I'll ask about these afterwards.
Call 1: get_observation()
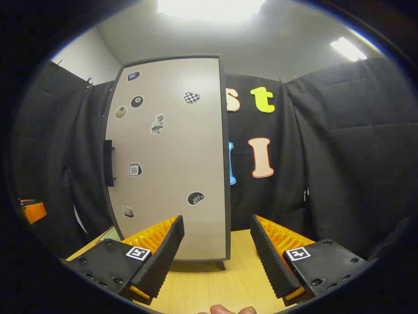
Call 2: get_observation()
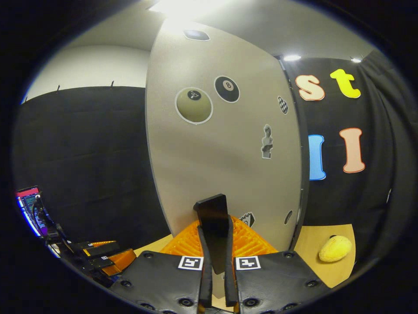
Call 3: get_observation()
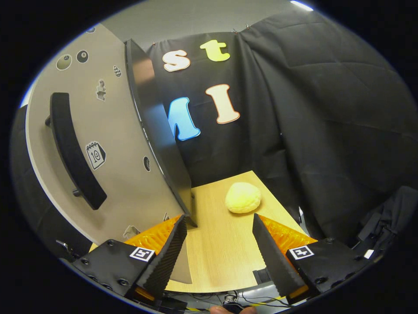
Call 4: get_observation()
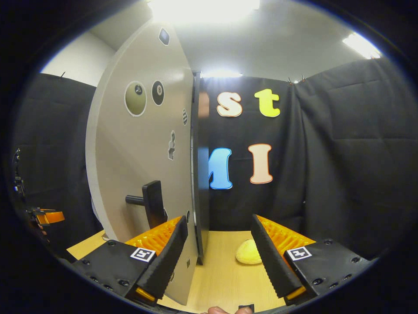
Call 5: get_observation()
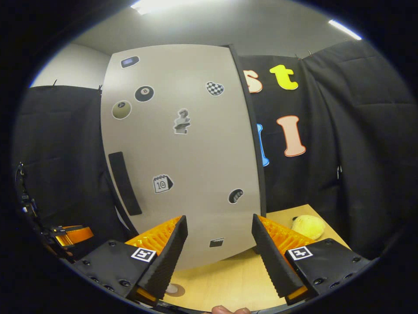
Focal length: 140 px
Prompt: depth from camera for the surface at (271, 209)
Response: 80.7 cm

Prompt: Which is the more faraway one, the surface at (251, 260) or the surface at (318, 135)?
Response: The surface at (318, 135)

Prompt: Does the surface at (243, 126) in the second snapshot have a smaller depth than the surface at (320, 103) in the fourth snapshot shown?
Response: Yep

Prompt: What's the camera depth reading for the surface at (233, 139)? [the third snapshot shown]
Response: 90.2 cm

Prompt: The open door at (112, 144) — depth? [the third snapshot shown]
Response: 19.9 cm

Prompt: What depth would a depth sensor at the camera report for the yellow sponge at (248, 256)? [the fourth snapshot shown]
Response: 44.9 cm

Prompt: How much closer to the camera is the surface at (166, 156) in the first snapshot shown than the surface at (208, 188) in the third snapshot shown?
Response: 49.1 cm

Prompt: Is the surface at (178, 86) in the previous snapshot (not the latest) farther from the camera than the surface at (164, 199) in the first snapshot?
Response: Nope

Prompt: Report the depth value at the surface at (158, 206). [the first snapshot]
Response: 36.3 cm

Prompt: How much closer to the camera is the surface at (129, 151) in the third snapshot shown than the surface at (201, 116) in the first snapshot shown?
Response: 11.3 cm

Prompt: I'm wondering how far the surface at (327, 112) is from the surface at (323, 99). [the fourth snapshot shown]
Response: 11.4 cm

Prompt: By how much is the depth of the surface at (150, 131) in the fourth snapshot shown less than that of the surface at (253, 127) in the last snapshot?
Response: 14.1 cm

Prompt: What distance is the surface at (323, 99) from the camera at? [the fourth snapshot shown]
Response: 58.6 cm

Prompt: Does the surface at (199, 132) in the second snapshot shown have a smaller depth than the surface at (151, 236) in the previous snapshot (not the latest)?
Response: Nope

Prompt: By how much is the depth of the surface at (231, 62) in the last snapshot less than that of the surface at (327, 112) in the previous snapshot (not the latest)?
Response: 26.4 cm

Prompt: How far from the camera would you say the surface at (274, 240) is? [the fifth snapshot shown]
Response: 8.4 cm

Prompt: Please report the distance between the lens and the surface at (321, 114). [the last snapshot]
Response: 67.3 cm

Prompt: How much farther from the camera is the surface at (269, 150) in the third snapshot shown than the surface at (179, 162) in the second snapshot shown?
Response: 74.4 cm

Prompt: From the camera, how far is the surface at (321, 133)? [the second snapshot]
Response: 59.7 cm

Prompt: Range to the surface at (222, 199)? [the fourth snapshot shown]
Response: 87.0 cm

